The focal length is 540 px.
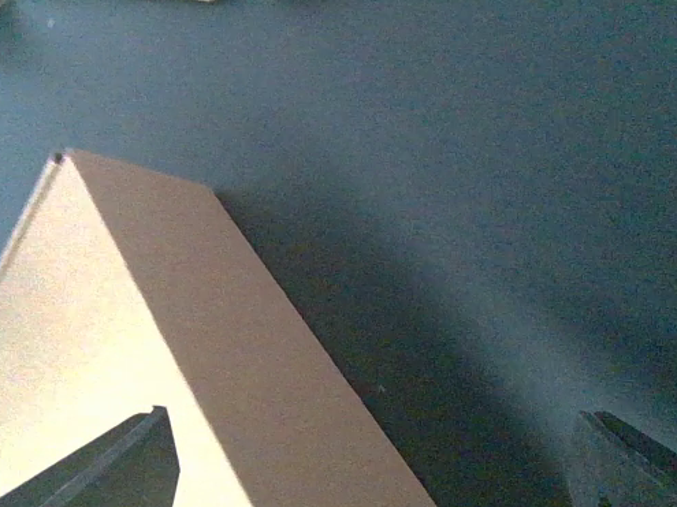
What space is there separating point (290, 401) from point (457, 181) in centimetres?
7.8

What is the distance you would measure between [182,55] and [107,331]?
0.478 ft

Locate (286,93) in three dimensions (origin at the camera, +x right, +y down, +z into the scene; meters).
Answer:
(-0.019, -0.060, 0.200)

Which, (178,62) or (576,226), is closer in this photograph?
(576,226)

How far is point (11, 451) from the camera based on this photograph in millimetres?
174

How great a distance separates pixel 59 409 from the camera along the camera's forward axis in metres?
0.16

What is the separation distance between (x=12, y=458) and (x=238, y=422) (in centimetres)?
9.8

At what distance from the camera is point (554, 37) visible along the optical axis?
0.467 feet

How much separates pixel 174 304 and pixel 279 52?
110 mm

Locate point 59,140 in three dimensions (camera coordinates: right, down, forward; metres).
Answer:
(-0.155, -0.063, 0.301)

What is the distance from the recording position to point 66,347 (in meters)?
0.16

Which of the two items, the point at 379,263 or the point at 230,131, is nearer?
the point at 379,263

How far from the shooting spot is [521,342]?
0.14 meters

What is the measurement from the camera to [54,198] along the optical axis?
6.69 inches

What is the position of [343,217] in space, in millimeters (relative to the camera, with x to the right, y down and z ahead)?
(2, -12, 179)

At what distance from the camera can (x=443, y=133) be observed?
0.16 metres

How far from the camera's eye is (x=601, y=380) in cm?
12.7

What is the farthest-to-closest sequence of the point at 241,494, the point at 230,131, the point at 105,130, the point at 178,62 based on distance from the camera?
the point at 105,130 > the point at 178,62 > the point at 230,131 > the point at 241,494

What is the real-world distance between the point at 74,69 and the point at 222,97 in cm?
13.1

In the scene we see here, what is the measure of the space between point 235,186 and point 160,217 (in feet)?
0.14

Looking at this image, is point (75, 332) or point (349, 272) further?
point (349, 272)

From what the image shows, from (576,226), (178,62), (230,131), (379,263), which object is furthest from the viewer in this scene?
(178,62)

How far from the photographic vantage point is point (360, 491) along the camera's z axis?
0.13 m
